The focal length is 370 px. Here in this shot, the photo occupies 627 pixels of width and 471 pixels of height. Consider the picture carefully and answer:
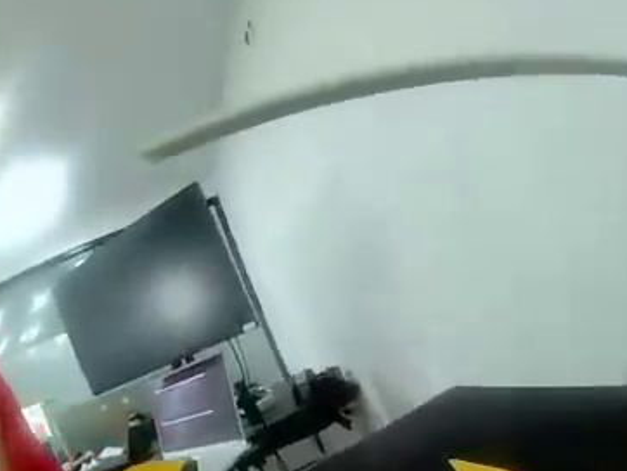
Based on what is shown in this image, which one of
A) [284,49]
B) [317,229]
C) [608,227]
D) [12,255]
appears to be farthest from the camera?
[12,255]

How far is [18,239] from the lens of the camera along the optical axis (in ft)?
6.714

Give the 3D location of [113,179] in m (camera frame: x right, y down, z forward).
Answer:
(-1.318, -0.421, 2.180)

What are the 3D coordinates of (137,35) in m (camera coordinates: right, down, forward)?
(-0.774, -0.936, 1.345)

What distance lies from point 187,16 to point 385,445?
1.784 m

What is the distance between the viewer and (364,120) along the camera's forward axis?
3.283 ft

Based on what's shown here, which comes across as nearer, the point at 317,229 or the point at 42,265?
the point at 317,229

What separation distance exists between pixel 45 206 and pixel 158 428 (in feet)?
6.188

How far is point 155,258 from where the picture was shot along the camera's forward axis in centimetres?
83.4

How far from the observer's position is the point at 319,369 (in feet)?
6.553

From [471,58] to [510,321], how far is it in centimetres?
68.3

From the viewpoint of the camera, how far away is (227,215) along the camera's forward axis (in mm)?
2937

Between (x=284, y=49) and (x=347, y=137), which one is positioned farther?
(x=284, y=49)

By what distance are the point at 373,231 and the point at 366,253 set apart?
10.2 cm

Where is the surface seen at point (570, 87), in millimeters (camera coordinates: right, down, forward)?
(402, -259, 451)

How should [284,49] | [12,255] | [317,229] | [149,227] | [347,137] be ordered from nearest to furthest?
[149,227] < [347,137] < [284,49] < [317,229] < [12,255]

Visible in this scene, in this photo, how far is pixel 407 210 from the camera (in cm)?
95.0

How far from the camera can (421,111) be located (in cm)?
79.4

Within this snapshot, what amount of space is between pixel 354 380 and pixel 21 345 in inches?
110.07

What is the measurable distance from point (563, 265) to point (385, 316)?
71.1 cm

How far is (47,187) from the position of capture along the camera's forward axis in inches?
72.80

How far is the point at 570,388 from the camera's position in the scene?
0.542m

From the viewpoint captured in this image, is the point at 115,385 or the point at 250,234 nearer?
the point at 115,385
